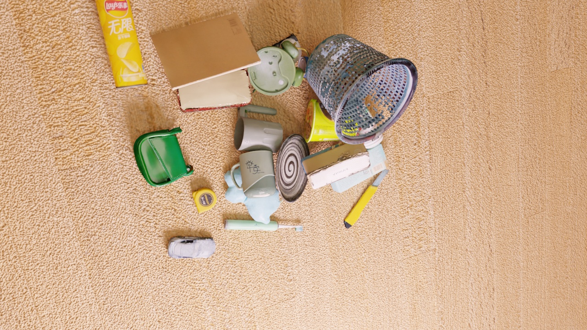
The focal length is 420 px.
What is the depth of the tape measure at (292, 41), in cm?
106.3
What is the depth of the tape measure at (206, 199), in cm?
105.7
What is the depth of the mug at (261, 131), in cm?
105.5
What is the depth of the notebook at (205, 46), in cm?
96.2
